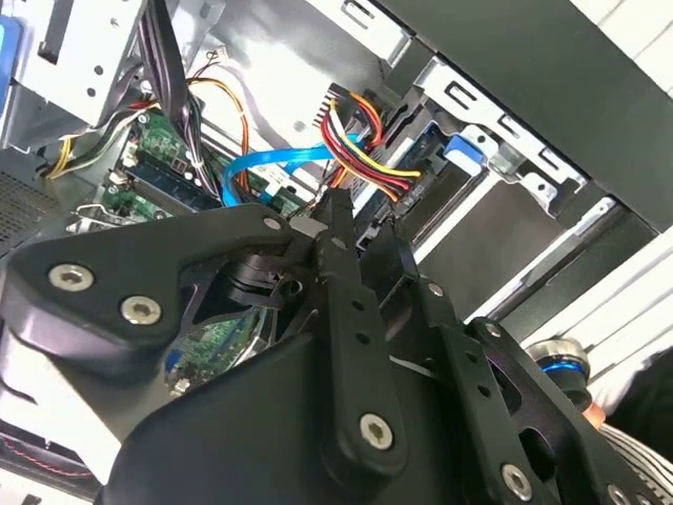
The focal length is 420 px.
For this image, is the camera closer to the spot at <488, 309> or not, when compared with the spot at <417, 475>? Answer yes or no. no
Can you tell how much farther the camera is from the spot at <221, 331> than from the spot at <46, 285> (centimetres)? 36.3
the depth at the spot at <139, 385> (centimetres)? 6.7
